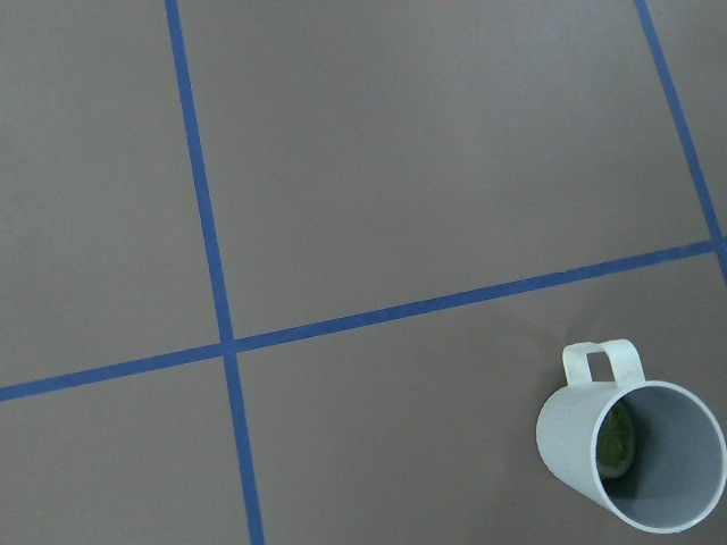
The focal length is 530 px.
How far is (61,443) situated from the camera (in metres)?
0.384

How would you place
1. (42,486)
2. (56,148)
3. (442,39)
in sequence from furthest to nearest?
1. (442,39)
2. (56,148)
3. (42,486)

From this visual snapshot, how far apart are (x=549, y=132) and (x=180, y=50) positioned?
12.36 inches

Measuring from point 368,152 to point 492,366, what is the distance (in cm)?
19.6

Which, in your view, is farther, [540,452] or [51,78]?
[51,78]

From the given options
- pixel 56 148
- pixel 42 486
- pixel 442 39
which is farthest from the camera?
pixel 442 39

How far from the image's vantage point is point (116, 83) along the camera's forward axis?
0.431 meters

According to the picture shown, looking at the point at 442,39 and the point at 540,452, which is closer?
the point at 540,452

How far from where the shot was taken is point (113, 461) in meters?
0.383

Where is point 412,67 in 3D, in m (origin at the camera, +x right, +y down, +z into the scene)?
(0.041, -0.175, 0.444)

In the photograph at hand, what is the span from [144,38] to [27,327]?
251 millimetres

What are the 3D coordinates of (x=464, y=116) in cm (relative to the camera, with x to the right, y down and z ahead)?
(8.3, -13.2, 43.8)

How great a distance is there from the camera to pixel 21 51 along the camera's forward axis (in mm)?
432

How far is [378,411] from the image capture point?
1.303 feet

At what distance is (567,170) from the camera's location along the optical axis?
1.425ft

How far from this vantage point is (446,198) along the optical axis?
426 millimetres

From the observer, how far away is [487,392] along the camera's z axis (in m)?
0.403

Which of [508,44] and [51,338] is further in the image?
[508,44]

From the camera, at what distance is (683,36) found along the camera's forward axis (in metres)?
0.459

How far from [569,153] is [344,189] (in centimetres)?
18.8

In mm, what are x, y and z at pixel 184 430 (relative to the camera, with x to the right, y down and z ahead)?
(-132, 114, 389)

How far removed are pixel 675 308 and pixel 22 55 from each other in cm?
56.8

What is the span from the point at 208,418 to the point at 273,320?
0.086 m
